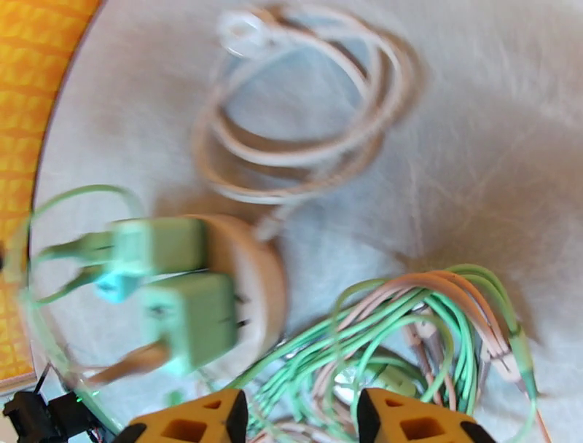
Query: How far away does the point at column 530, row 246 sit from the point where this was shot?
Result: That's 4.9 inches.
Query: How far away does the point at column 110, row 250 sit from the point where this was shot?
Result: That's 4.9 inches.
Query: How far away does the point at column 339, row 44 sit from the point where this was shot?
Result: That's 6.2 inches.
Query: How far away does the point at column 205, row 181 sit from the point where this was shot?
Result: That's 7.8 inches.
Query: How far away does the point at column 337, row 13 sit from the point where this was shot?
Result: That's 6.1 inches.
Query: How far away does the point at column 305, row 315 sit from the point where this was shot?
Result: That's 6.8 inches.
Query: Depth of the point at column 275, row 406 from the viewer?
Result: Around 7.3 inches.
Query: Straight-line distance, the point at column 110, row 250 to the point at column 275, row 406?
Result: It's about 5.7 inches.
